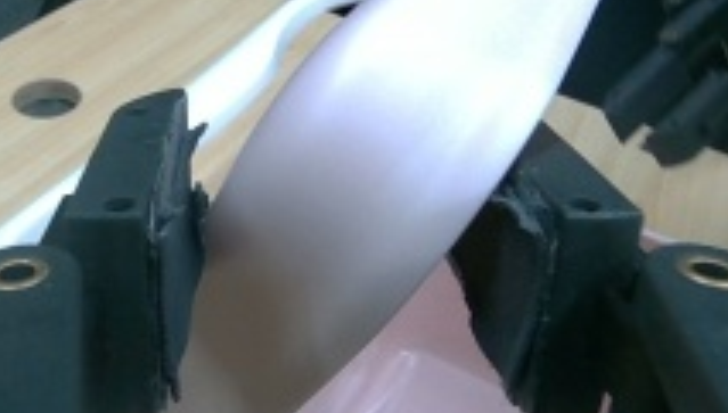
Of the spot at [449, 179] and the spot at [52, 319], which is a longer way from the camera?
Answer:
the spot at [449, 179]
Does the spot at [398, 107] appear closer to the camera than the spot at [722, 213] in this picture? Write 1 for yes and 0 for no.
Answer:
1
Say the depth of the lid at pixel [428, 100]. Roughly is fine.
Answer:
9 centimeters
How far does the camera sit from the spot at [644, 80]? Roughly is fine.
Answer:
34 centimeters
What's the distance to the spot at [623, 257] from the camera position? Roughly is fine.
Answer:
8 centimeters
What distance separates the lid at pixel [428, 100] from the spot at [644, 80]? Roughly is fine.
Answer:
28 centimeters
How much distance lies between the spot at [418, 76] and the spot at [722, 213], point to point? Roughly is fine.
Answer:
51 centimeters
